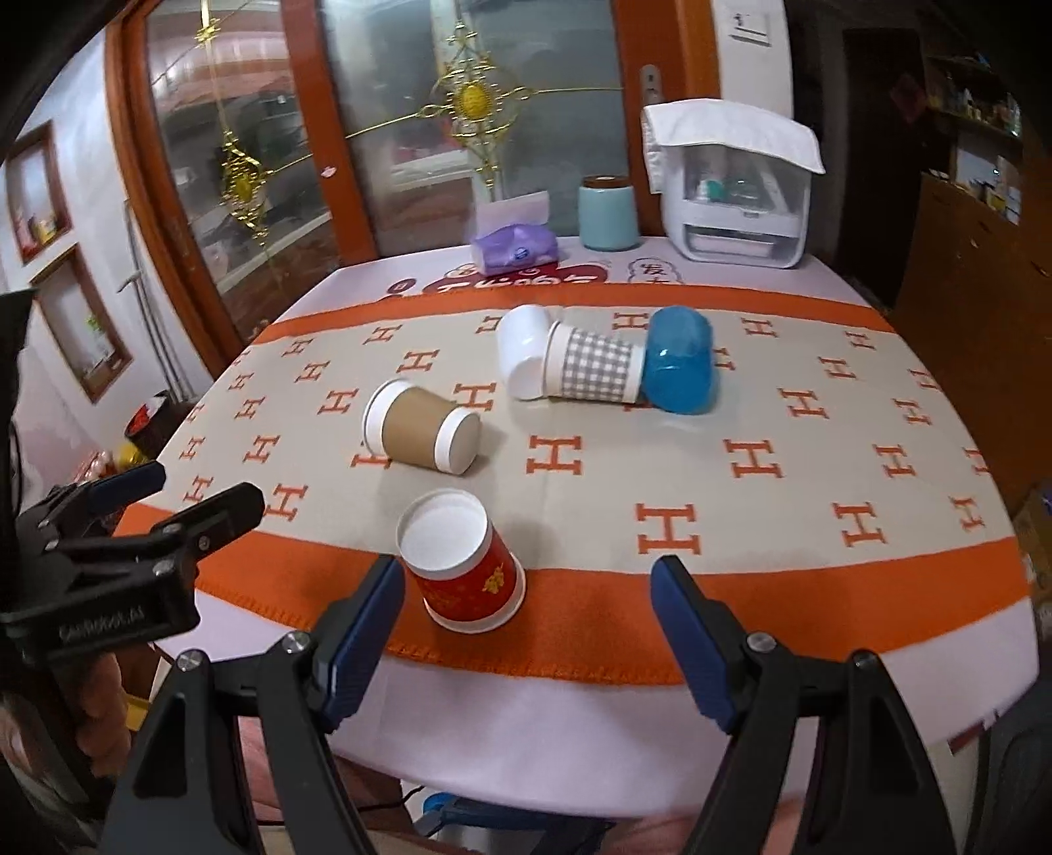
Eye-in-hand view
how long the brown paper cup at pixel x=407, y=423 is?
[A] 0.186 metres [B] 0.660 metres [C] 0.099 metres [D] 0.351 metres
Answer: [C]
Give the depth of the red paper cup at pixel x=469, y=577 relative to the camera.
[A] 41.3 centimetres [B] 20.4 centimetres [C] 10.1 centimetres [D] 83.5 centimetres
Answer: [B]
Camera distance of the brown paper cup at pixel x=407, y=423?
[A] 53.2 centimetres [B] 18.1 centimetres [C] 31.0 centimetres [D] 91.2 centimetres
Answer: [C]
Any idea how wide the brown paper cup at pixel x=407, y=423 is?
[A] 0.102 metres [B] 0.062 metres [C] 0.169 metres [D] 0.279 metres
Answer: [B]
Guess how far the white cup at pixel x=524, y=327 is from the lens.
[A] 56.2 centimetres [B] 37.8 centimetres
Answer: [B]
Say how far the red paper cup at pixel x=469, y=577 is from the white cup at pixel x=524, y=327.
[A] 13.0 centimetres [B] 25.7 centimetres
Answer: [B]
